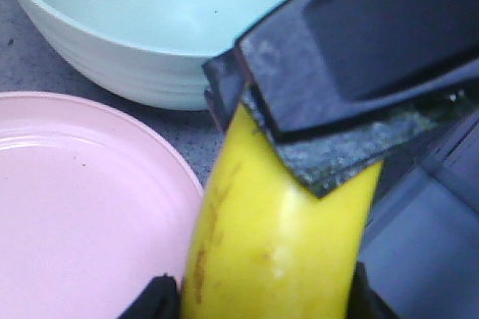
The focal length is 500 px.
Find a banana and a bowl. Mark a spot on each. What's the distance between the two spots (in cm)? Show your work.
Banana: pixel (271, 263), depth ≈ 10.4 cm
Bowl: pixel (167, 30), depth ≈ 36.1 cm
Gap across the image ≈ 15.6 cm
Depth gap = 36.1 - 10.4 = 25.7 cm
Total distance = √(gap across the image² + depth gap²) = √(15.6² + 25.7²) = 30.1 cm
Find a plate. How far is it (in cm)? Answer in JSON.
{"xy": [71, 205], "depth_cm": 28.7}
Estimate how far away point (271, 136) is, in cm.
10.6
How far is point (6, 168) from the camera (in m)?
0.289
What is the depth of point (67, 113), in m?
0.298
